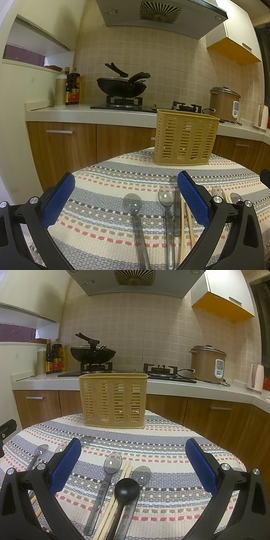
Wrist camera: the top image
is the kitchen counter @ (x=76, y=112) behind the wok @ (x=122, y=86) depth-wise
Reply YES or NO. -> NO
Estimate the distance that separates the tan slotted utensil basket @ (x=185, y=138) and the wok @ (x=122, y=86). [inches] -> 18.3
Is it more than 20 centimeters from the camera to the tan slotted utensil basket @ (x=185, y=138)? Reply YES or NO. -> YES
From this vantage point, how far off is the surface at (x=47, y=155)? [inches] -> 21.5
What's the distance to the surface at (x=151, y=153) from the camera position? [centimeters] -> 41.8
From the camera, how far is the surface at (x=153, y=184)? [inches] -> 10.6
